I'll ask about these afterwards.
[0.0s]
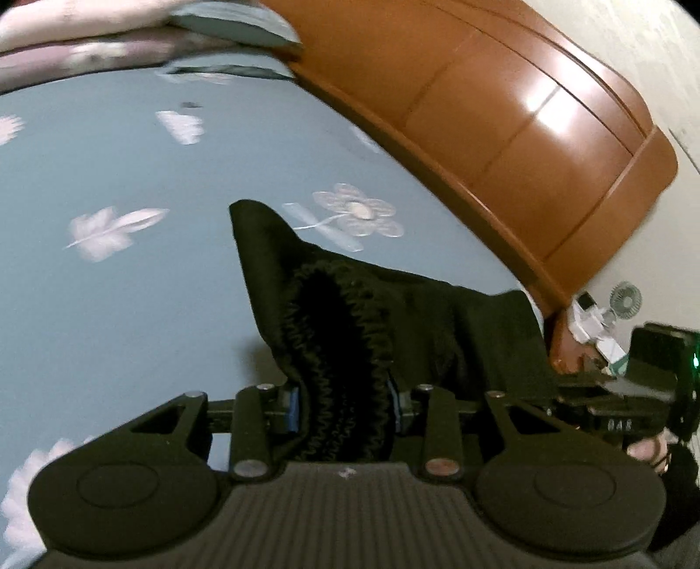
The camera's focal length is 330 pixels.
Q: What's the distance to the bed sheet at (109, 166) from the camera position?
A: About 13.2 inches.
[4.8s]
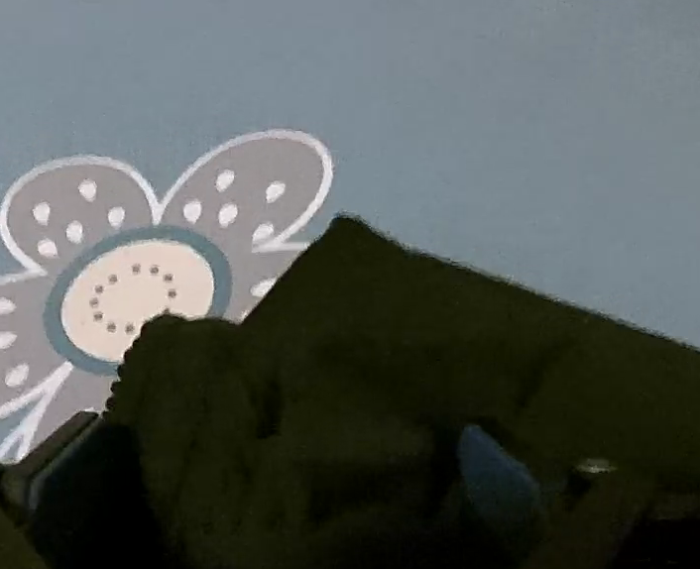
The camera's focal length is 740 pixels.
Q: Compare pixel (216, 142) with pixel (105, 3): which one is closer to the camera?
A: Pixel (216, 142).
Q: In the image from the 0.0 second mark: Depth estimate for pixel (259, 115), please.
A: About 24.4 inches.
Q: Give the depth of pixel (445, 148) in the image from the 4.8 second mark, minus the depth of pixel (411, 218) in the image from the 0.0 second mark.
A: -14.9 inches.
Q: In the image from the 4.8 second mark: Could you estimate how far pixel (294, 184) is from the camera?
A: About 9.7 inches.
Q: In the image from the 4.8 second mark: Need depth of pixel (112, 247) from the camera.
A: About 9.0 inches.
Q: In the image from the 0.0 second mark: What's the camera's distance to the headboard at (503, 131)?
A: About 25.5 inches.
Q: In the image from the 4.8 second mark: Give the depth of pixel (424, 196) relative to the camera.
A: About 9.6 inches.
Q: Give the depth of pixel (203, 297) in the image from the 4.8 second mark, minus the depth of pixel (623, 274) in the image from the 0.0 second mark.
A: -18.1 inches.
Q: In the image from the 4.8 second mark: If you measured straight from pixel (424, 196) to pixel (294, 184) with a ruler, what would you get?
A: About 1.7 inches.
